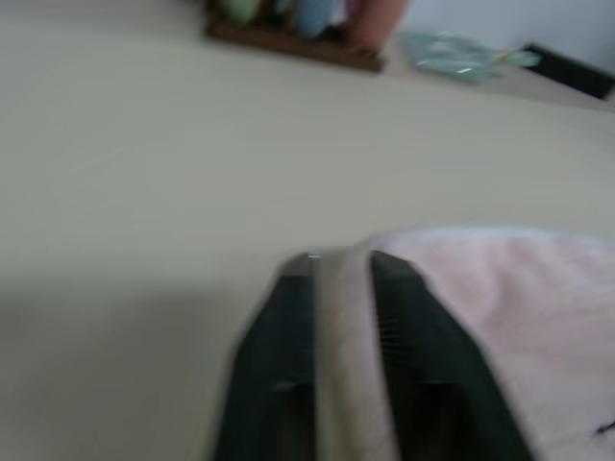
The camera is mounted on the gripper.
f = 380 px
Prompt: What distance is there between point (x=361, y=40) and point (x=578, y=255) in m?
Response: 0.351

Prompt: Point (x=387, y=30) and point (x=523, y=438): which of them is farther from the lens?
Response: point (x=387, y=30)

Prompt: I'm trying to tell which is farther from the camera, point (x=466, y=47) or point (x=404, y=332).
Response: point (x=466, y=47)

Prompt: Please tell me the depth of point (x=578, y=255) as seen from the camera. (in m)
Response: 0.196

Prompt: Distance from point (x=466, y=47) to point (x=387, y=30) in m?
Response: 0.238

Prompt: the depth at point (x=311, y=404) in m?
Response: 0.062

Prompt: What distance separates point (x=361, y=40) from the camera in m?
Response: 0.442

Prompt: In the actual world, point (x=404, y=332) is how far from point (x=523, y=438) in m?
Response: 0.024

